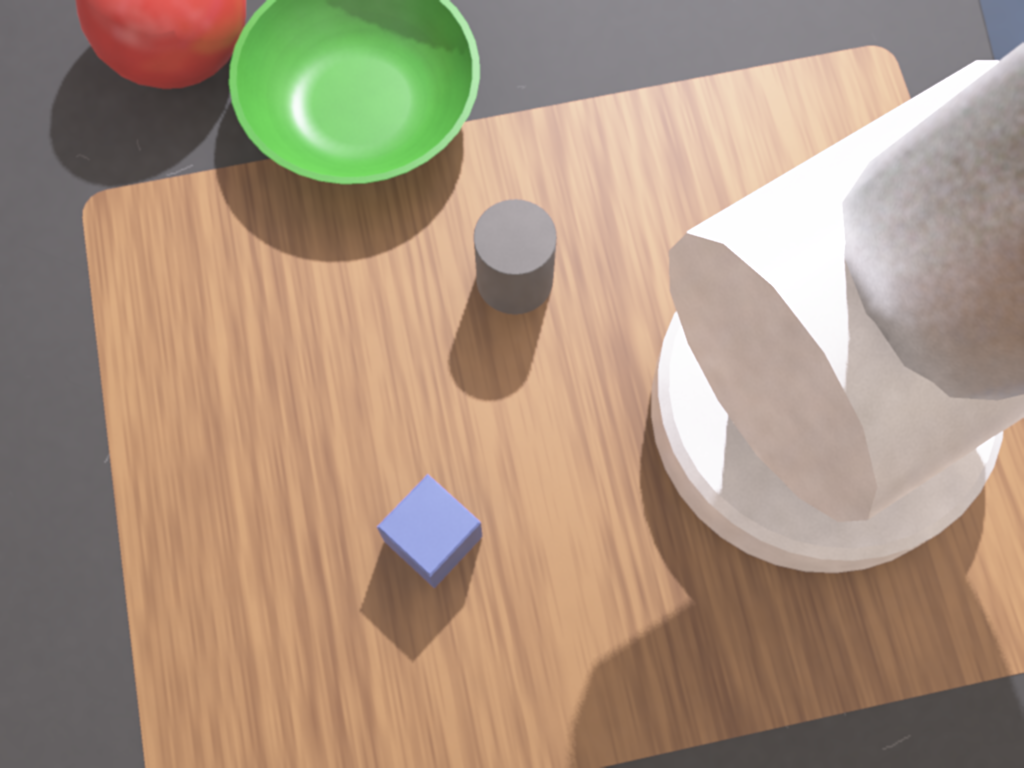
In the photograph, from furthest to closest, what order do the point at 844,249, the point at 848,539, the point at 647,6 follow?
the point at 647,6, the point at 848,539, the point at 844,249

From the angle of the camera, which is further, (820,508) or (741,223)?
(820,508)

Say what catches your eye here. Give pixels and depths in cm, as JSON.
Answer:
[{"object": "cube", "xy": [430, 530], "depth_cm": 47.4}, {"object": "bowl", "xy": [354, 84], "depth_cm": 56.5}]

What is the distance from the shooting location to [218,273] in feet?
1.77

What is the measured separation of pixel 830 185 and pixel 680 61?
0.767 ft

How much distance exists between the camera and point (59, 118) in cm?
56.5

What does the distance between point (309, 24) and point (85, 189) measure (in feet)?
0.41

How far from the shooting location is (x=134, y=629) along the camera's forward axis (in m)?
0.49

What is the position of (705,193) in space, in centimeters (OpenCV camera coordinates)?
(8.7, -8.5, 55.1)

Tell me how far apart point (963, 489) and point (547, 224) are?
193mm

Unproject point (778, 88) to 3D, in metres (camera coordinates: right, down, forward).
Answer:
(0.123, -0.137, 0.568)

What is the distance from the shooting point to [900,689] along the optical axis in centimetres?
48.3

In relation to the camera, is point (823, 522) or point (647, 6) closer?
point (823, 522)

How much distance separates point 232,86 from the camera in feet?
1.76

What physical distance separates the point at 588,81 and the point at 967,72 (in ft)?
0.71

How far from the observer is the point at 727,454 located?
0.48 metres

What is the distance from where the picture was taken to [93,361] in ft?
1.73

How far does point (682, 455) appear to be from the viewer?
479 mm
